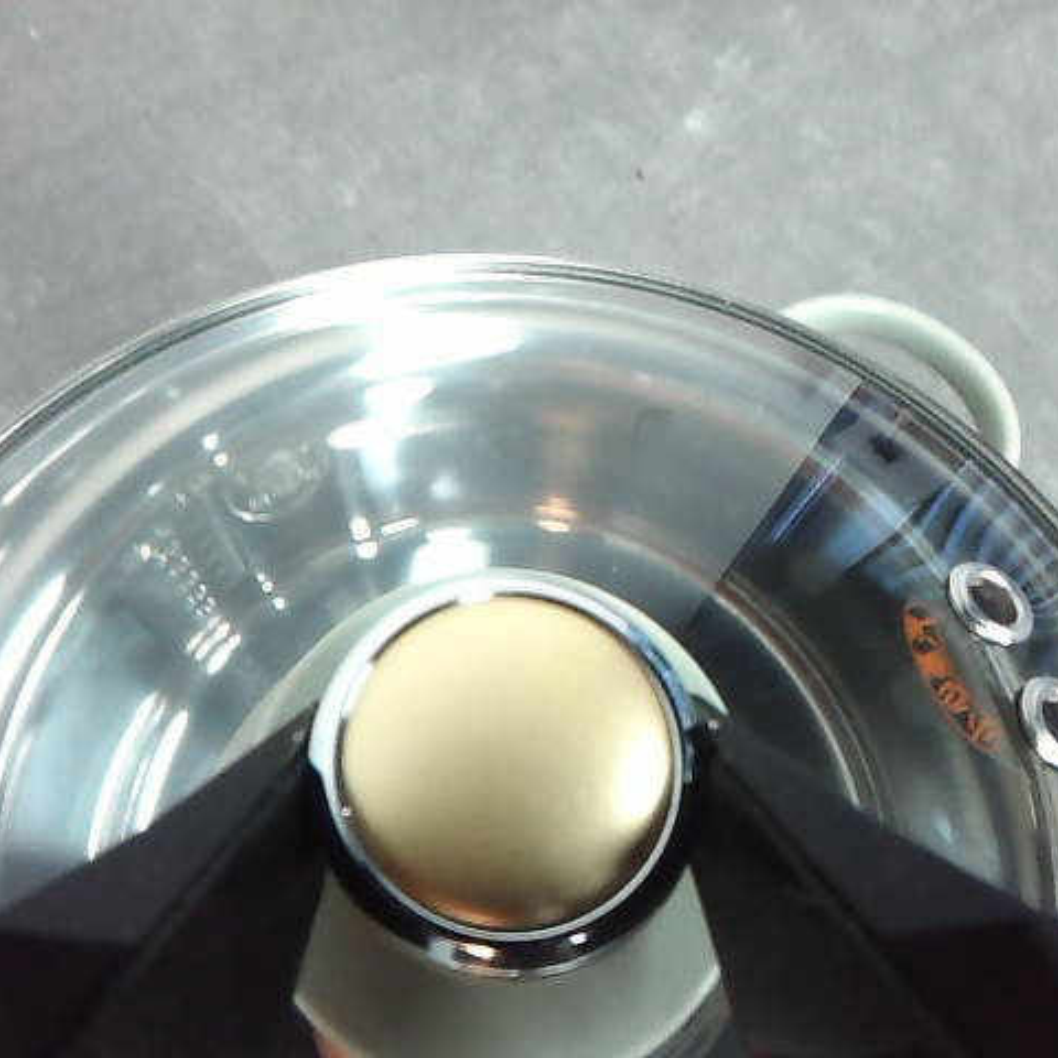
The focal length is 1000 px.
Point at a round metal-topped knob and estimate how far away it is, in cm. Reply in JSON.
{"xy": [505, 748], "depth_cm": 10.4}
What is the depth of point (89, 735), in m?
0.207
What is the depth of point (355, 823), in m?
0.101
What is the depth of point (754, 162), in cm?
42.5
